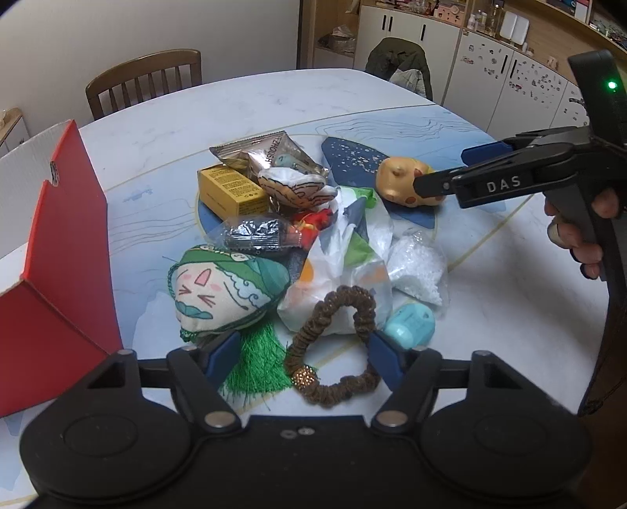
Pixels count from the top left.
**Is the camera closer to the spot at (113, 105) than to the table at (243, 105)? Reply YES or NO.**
NO

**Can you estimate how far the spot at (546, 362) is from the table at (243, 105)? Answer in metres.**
0.521

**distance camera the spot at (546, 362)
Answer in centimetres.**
17.6

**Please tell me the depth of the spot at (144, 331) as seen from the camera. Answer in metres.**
0.178

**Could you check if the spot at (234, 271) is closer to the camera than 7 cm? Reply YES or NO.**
NO

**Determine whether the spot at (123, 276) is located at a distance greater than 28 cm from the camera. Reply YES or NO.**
NO

